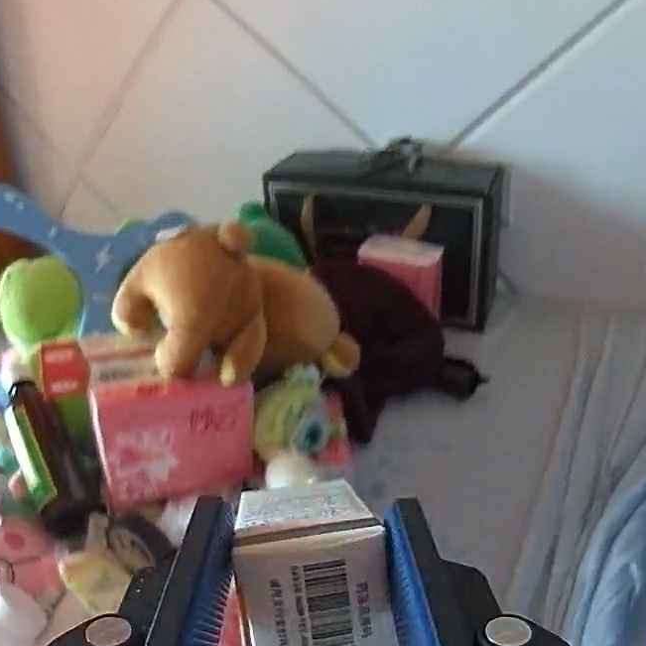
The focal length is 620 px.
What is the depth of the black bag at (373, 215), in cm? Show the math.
Actual size ~ 28.3 cm
Endpoints: (264, 184), (497, 252)
Size in the image = sqrt((497 - 264)**2 + (252 - 184)**2) = 243 px
Distance from the camera = focal length * actual size / size in the image = 620 * 28.3 / 243 = 72.2 cm
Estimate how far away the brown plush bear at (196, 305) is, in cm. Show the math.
Actual size ~ 17.2 cm
Endpoints: (112, 313), (328, 295)
Size in the image = sqrt((328 - 112)**2 + (313 - 295)**2) = 217 px
Distance from the camera = focal length * actual size / size in the image = 620 * 17.2 / 217 = 49.1 cm
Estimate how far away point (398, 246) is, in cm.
66.8
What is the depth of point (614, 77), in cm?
59.8
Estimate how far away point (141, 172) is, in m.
0.909
